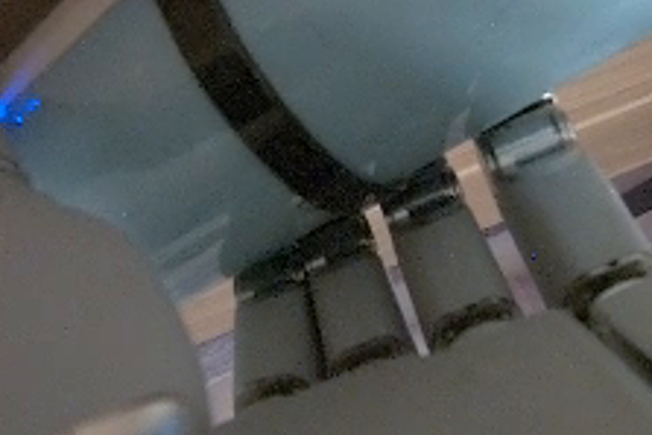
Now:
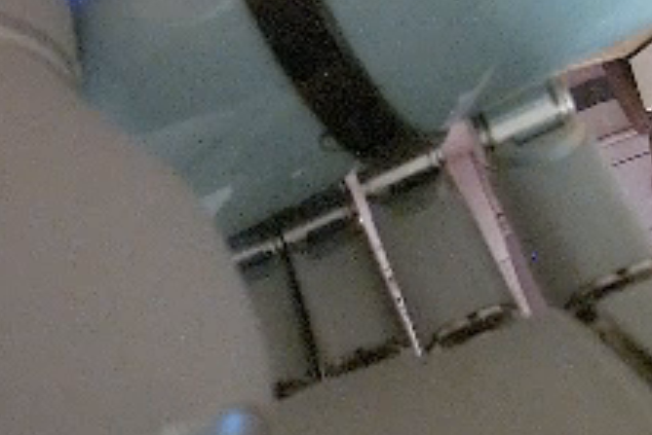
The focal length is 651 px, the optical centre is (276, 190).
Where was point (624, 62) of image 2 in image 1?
out of view
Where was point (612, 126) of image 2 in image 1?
out of view
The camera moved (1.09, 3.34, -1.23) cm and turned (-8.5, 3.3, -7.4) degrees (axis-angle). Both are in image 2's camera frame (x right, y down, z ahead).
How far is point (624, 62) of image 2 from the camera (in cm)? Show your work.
In image 1: out of view, so can't triangulate
Depth ≈ 52.9 cm
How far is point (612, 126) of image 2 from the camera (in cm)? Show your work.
In image 1: out of view, so can't triangulate
Depth ≈ 52.6 cm
